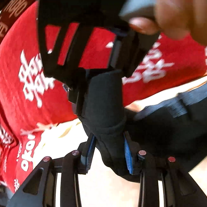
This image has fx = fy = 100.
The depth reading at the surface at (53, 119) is 33.9 centimetres.
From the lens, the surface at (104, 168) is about 21.4 centimetres away.
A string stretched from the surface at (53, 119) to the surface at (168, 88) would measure 42.5 centimetres.
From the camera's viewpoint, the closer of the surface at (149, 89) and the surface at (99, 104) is the surface at (99, 104).
